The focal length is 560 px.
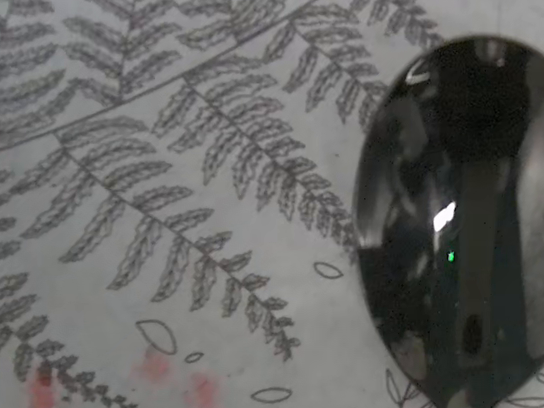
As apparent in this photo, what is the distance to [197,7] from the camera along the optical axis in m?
0.117

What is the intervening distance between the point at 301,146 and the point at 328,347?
0.111ft

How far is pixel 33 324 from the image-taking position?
0.115 meters

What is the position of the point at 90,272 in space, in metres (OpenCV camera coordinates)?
(-0.030, 0.012, 0.113)

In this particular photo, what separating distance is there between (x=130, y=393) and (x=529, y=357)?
70 mm

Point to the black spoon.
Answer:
(476, 221)

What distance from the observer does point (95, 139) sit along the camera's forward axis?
0.118 meters

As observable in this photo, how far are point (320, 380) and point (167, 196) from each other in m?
0.041

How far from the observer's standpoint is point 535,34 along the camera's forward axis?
0.098m

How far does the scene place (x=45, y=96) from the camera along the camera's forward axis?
0.122m

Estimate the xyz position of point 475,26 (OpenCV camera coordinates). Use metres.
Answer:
(0.036, -0.030, 0.102)

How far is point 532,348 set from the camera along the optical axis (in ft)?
0.252

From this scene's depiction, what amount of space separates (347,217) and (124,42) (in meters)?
0.050

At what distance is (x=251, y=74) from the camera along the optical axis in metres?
0.112

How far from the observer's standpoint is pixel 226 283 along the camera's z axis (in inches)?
4.16
